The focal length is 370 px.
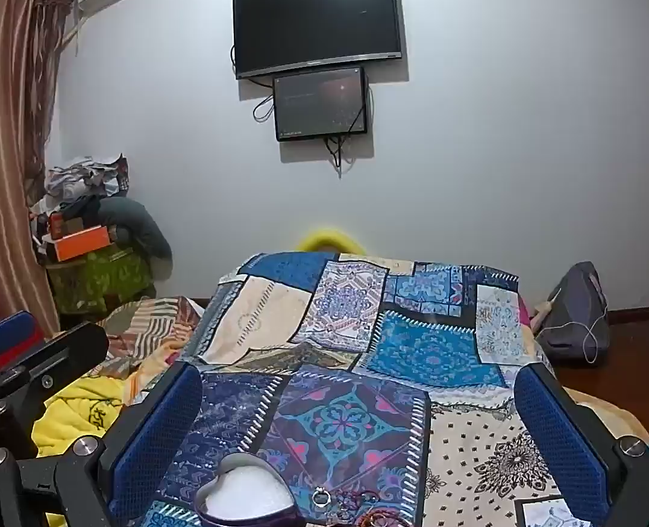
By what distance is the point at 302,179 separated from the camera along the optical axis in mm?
1649

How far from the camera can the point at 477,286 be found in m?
0.858

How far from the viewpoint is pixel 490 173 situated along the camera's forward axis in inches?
57.26

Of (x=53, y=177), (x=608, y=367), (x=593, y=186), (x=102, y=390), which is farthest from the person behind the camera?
(x=53, y=177)

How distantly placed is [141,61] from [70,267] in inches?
44.61

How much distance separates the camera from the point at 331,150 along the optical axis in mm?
1578

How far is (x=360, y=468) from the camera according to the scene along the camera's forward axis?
14.79 inches

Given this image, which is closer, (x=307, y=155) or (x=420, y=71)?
(x=420, y=71)

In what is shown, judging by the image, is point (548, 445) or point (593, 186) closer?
point (548, 445)

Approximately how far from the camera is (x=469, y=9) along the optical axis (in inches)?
48.93

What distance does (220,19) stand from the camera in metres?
1.487

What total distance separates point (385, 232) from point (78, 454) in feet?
5.320

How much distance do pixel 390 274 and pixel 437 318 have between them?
181 millimetres

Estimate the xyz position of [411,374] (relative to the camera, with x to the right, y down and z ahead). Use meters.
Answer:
(0.155, 0.200, 0.636)

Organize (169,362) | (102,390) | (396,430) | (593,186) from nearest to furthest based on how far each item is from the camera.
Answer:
1. (396,430)
2. (102,390)
3. (169,362)
4. (593,186)

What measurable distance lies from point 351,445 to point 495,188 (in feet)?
4.558

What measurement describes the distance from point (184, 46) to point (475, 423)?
1.956m

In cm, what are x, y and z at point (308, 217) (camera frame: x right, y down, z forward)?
(-7.5, -20.9, 170.0)

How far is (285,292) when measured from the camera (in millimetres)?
909

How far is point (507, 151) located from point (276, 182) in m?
1.042

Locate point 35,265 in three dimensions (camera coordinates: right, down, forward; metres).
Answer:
(-1.536, 0.013, 1.531)

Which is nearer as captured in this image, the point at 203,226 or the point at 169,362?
the point at 169,362

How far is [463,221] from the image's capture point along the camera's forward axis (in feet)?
5.080
